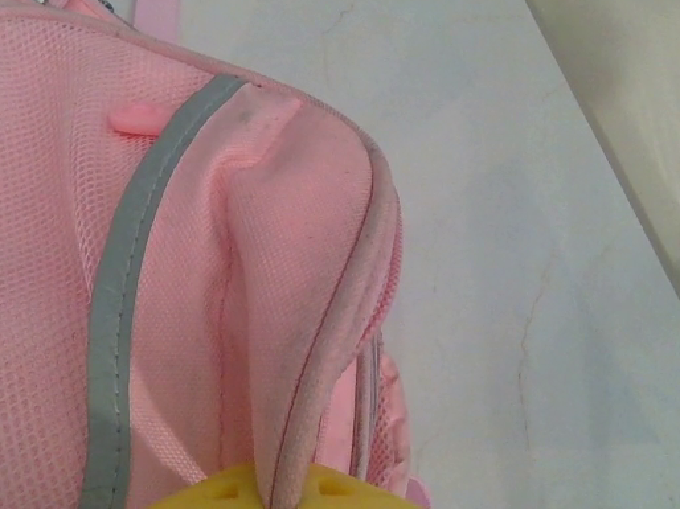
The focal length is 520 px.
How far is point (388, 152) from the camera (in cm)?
38.9
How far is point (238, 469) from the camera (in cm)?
8.9
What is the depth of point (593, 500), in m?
0.389
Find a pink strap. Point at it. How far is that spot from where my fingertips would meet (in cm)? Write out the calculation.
Where the fingertips would meet: pixel (281, 492), depth ≈ 9.4 cm
Pink strap: pixel (154, 5), depth ≈ 32.2 cm
Forward = object depth - fingertip depth = 32.2 - 9.4 = 22.8 cm
Right of the fingertips ≈ -7.6 cm
Down from the fingertips ≈ -21.8 cm
Straight-line distance = √(forward² + right² + down²) = √(22.8² + (-7.6)² + (-21.8)²) = 32.4 cm
